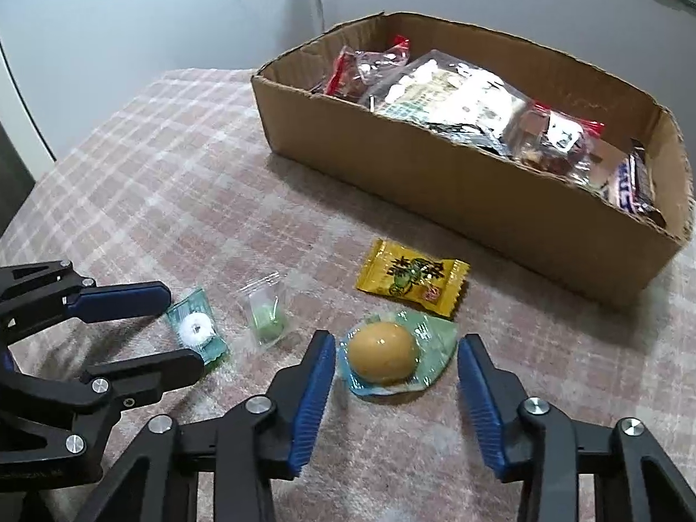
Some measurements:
- If a pointer landed on the teal packet seen at <191, 318> when it was meant for the yellow packet seen at <395, 271>, which direction would correct it, left or right?
- Right
- If someone pokes the left side of the yellow packet seen at <395, 271> from the camera's perspective, does it slide closer or farther with respect to the teal packet seen at <191, 318>?
- Farther
- Which way does the cardboard box seen at <556, 228> travel if it's shoved outward, away from the photo's middle, left or right?
- Right
